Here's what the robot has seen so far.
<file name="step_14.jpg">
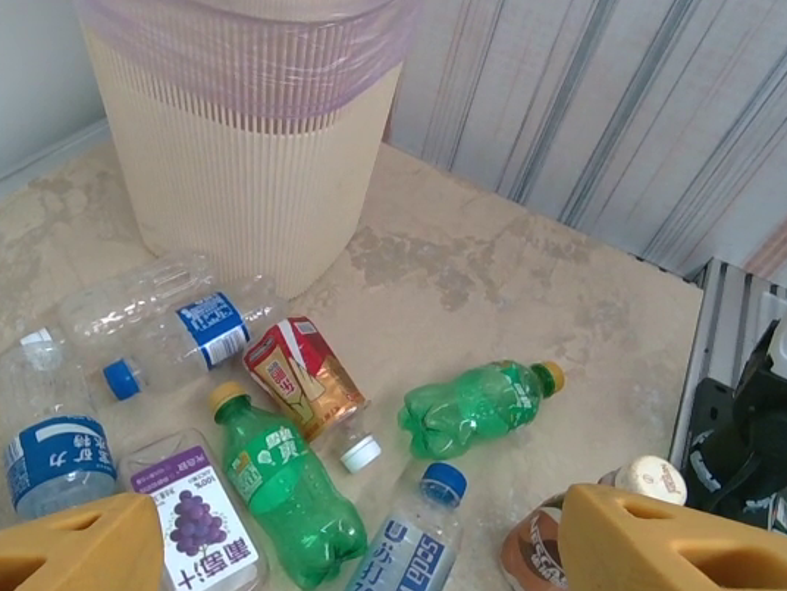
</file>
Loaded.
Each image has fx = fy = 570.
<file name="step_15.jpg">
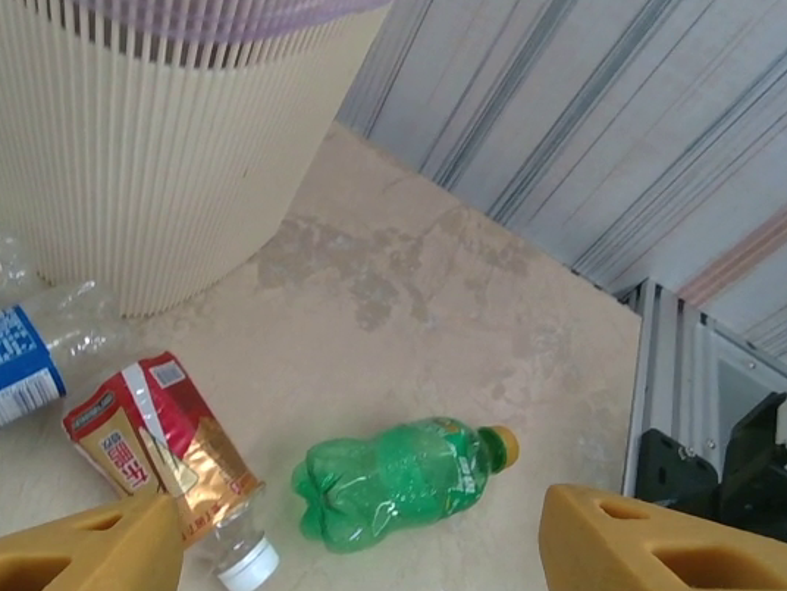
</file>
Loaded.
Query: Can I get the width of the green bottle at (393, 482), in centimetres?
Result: 5.7 centimeters
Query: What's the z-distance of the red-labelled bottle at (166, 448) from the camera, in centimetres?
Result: 27.6 centimeters
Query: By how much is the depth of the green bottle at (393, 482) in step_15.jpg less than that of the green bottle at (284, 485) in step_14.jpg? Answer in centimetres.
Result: 7.2 centimeters
